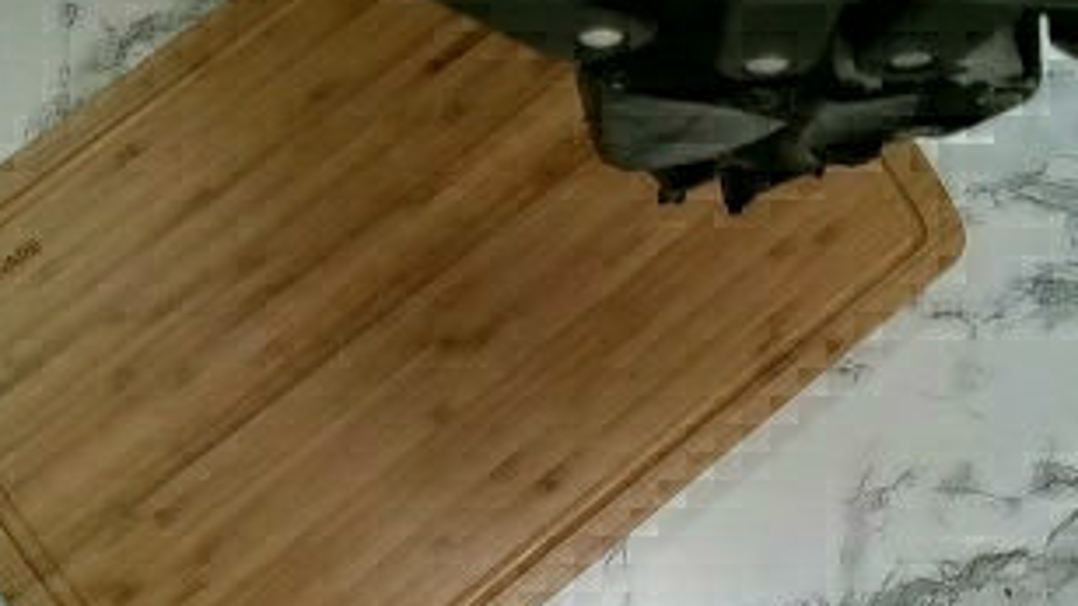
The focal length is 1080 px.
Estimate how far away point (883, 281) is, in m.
0.458
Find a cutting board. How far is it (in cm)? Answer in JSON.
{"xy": [341, 397], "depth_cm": 45.2}
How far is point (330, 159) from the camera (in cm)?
47.1
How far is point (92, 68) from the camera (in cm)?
48.6
